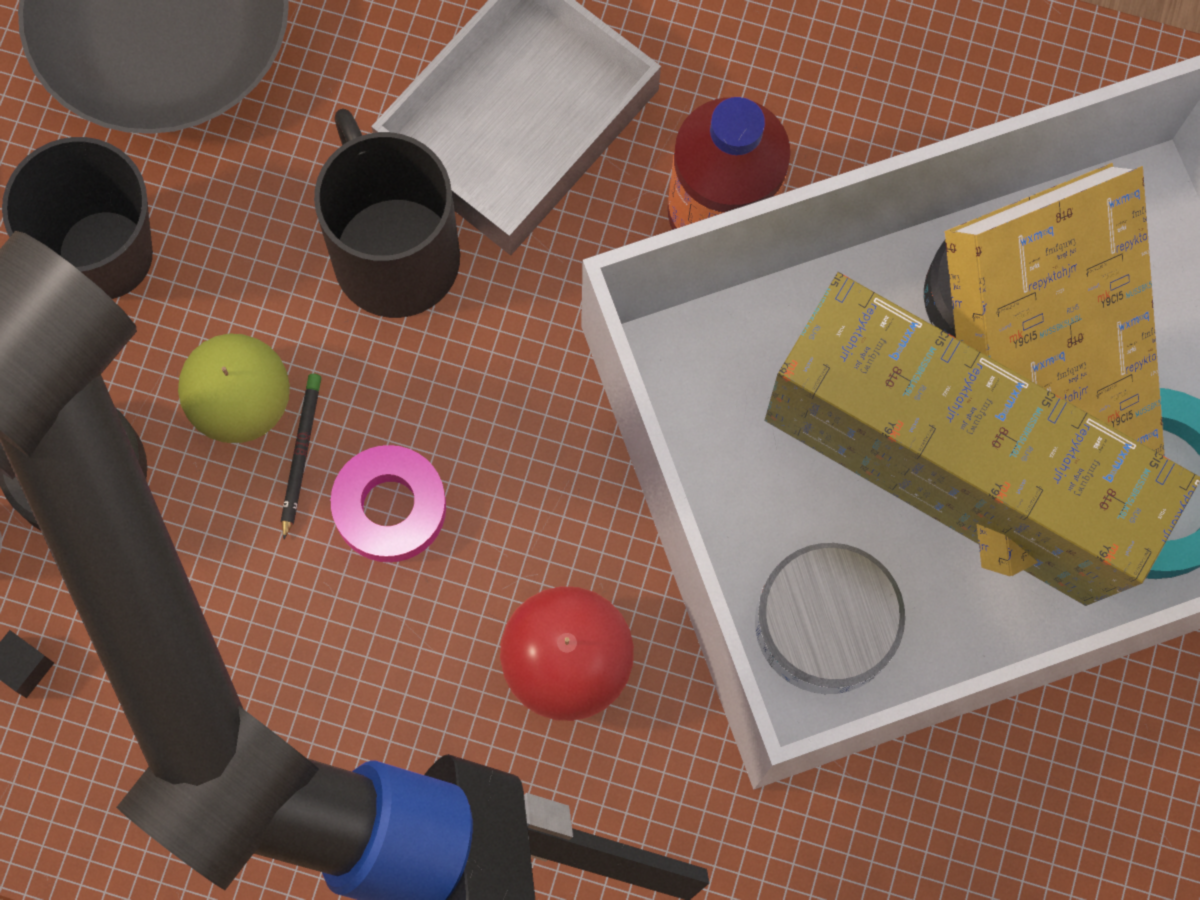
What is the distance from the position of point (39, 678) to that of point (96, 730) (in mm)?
45

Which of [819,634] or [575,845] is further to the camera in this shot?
[819,634]

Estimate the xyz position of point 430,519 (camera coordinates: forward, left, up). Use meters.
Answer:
(1.287, 0.100, -0.041)

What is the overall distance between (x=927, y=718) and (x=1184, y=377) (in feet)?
0.937

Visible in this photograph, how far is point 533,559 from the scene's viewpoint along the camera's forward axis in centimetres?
130.1

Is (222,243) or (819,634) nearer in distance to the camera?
(819,634)

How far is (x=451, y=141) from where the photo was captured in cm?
136.6

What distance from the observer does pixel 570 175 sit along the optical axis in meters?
1.341

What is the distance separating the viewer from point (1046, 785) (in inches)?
50.05

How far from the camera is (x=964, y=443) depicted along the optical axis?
1135mm

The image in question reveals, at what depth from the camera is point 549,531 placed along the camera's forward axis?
1.306 m

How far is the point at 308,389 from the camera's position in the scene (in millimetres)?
1318

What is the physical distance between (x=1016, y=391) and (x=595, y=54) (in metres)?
0.396

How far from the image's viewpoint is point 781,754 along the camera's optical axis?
3.785ft

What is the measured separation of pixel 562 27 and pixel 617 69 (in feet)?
0.149

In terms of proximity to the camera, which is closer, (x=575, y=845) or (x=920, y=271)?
(x=575, y=845)

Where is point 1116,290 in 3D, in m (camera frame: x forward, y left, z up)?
(1.226, -0.290, 0.090)
